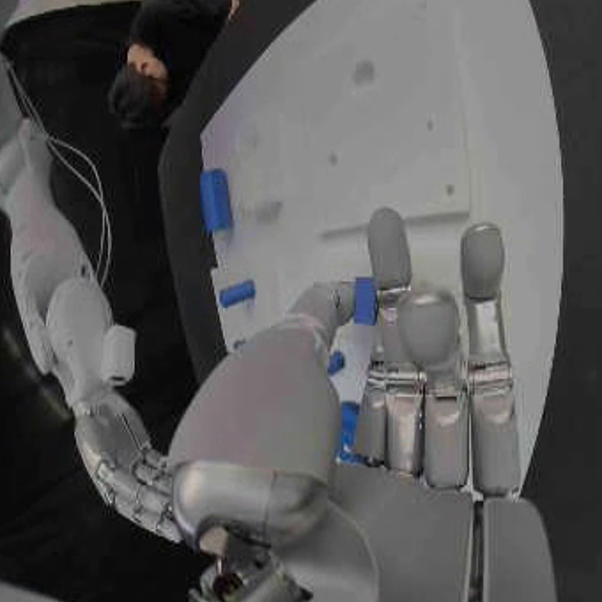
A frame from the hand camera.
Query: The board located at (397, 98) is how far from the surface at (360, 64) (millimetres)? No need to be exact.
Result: 37
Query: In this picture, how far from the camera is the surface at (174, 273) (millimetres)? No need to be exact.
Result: 594
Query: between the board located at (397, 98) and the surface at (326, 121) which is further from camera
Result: surface at (326, 121)
